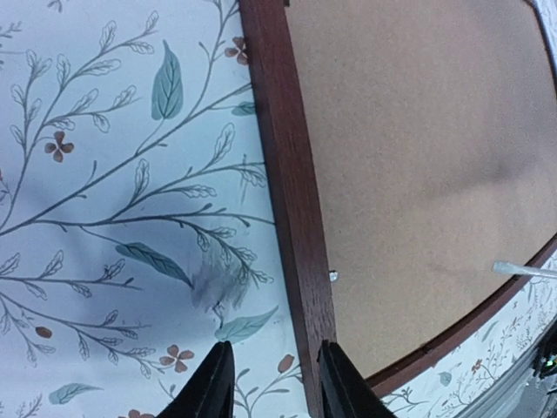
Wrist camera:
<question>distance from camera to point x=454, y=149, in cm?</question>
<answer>16.1 centimetres, roughly.</answer>
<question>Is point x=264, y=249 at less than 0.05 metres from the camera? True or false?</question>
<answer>False</answer>
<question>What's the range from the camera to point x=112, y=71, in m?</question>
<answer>Its depth is about 0.100 metres.</answer>
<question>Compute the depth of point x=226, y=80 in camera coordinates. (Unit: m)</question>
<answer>Depth: 0.118 metres.</answer>
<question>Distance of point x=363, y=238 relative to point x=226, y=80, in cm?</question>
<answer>I get 9.5 centimetres.</answer>
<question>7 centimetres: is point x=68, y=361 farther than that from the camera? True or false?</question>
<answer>True</answer>
